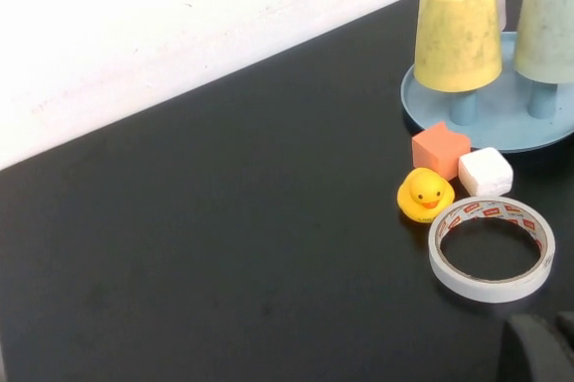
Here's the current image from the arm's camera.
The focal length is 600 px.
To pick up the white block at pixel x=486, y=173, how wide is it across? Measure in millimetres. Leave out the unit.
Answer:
43
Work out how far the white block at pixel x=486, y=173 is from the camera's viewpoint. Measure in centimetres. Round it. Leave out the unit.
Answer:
50
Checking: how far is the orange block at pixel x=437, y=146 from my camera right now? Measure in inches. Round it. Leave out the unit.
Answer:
21
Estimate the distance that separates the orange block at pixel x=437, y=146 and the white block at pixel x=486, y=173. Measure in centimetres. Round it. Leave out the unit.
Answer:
5
